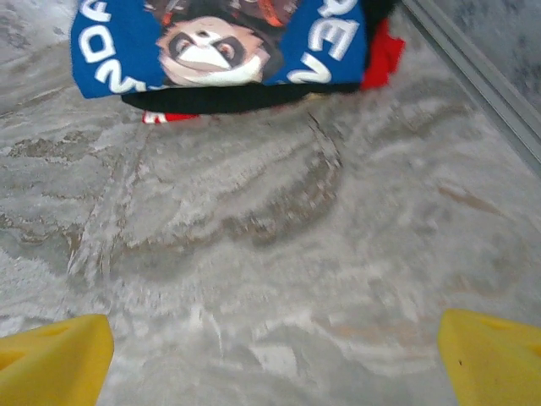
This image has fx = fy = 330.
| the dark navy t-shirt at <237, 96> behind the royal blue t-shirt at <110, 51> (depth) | 1.9 in |
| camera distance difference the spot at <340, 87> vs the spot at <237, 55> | 2.6 in |
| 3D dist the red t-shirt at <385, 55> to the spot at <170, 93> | 8.1 in |
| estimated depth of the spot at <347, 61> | 9.6 in |
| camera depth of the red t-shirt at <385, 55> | 11.8 in |
